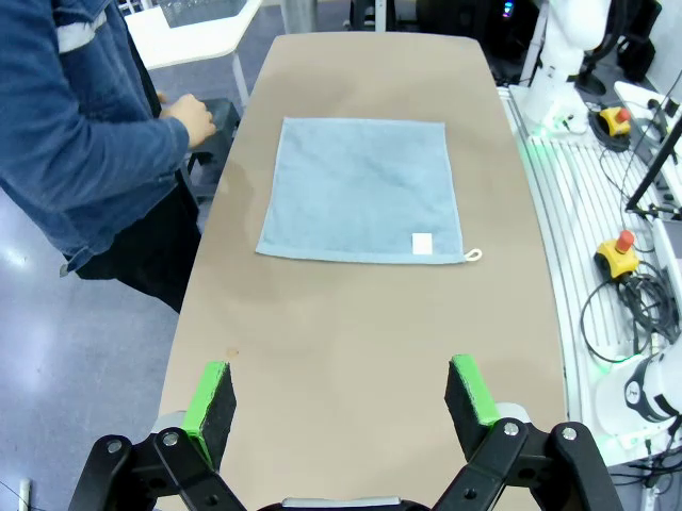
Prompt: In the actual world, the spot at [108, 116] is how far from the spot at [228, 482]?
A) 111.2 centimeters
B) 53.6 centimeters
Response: B) 53.6 centimeters

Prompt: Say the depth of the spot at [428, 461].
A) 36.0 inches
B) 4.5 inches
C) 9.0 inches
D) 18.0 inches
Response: D) 18.0 inches

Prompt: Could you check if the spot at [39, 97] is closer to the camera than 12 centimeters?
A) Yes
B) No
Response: B) No

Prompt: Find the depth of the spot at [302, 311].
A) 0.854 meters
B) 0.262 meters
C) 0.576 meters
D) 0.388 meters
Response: C) 0.576 meters

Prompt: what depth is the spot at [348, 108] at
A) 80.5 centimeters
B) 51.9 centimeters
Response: A) 80.5 centimeters

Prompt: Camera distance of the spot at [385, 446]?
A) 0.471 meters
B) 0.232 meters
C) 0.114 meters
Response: A) 0.471 meters

